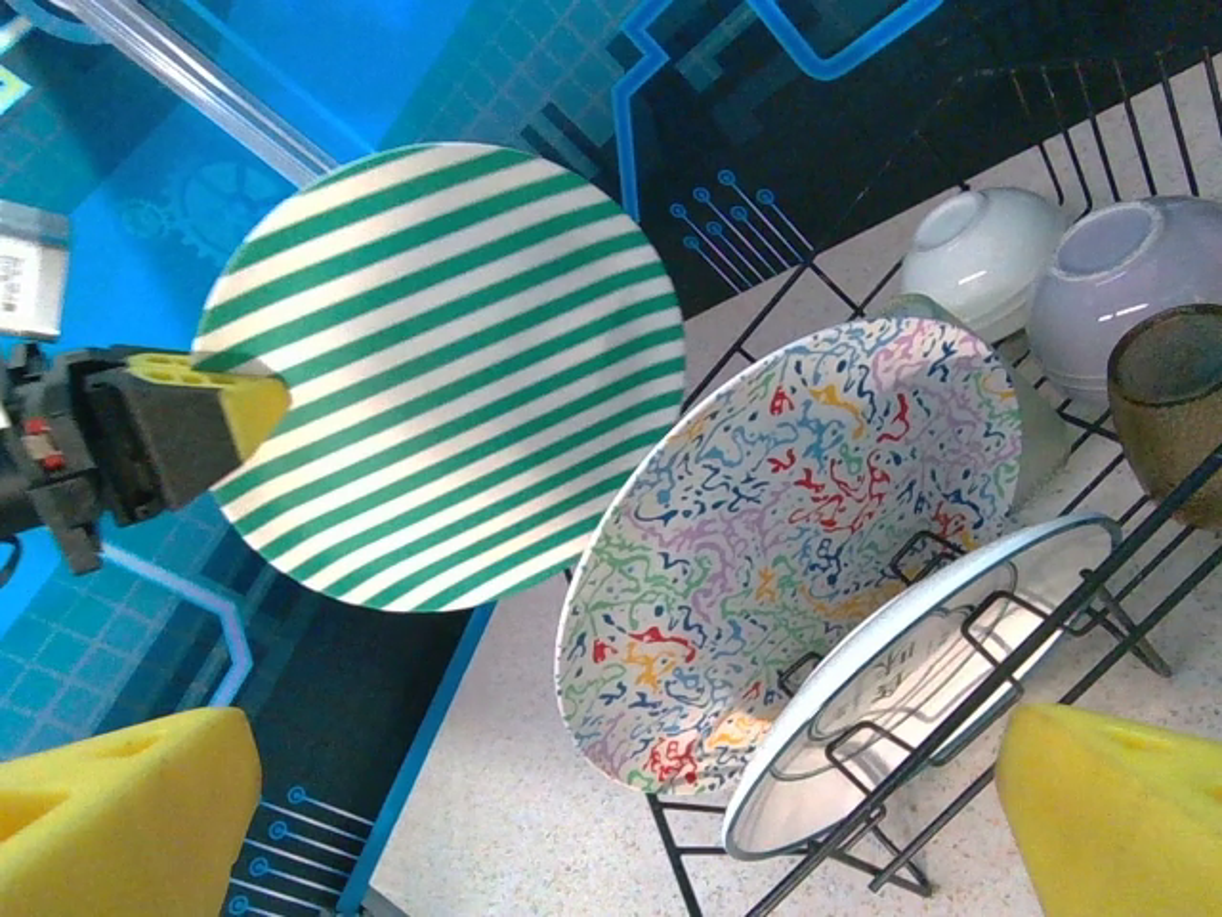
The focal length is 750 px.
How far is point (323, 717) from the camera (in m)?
0.829
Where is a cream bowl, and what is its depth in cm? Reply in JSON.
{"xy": [984, 258], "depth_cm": 45.6}
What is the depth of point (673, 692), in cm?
33.2
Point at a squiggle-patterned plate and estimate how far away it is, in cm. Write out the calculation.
Pixel: (802, 554)
Endpoints: (572, 733), (980, 342)
Size in the image = √((980 − 572)² + (733 − 342)²) = 565 px
Actual size ≈ 23.4 cm
Depth = focal length × actual size / size in the image = 750 × 23.4 / 565 = 31.1 cm
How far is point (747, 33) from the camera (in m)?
0.616
